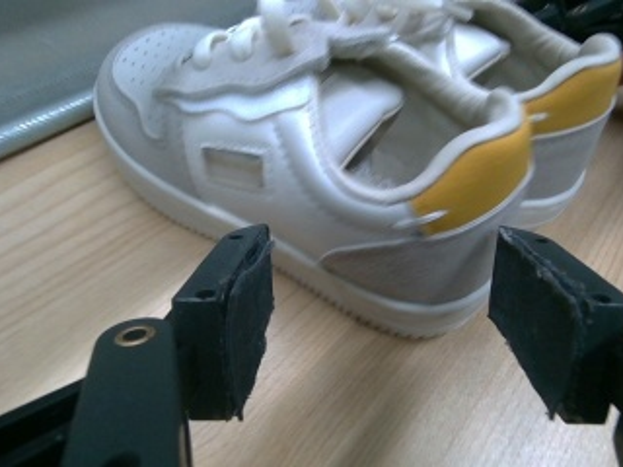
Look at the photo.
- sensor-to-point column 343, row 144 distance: 4 inches
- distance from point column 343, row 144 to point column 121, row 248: 3 inches
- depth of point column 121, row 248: 6 inches
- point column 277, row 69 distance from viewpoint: 4 inches
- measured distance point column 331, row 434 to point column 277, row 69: 4 inches
